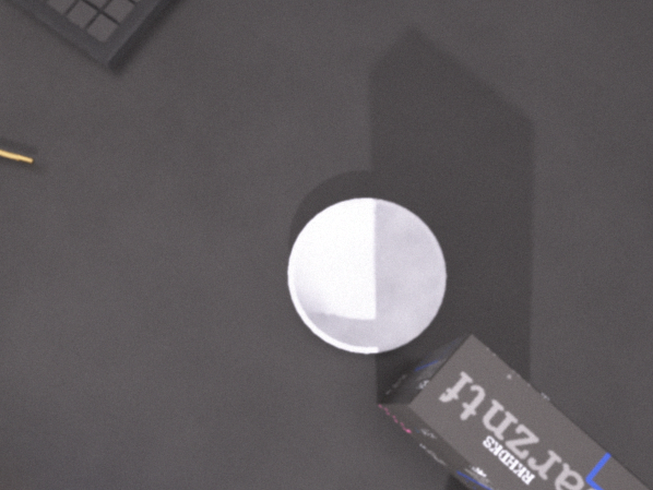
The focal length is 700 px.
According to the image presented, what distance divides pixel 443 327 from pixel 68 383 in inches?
9.64

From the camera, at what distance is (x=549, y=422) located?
10.51 inches

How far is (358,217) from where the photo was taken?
0.458m

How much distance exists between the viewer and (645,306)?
0.457 metres

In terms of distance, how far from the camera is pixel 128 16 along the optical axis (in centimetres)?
49.0

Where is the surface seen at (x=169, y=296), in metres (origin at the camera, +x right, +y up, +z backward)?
(-0.103, -0.034, -0.460)

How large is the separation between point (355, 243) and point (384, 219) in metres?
0.025

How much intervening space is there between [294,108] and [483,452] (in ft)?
0.963

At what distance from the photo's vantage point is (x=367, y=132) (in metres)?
0.484

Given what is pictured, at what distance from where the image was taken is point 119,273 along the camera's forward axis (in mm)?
463

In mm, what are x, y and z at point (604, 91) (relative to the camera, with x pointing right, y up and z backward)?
(189, 105, -489)

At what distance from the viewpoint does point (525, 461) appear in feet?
0.866

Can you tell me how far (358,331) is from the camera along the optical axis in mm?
445
